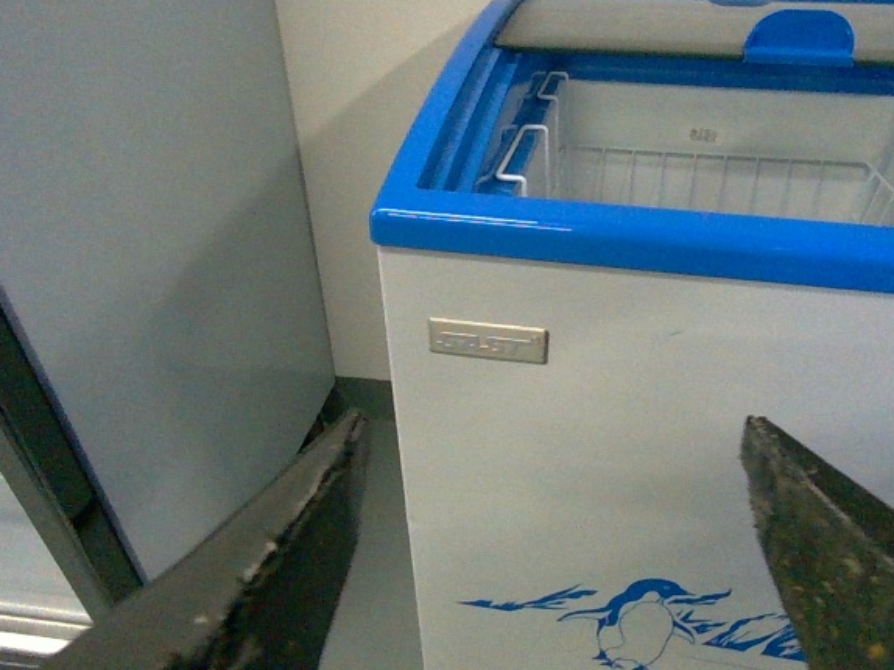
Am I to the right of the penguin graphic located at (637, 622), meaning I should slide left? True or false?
False.
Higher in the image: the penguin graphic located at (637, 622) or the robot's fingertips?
The robot's fingertips.
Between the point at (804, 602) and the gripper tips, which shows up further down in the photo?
The point at (804, 602).
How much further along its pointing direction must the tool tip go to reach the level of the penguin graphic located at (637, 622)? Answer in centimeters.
Around 21.2 centimeters.
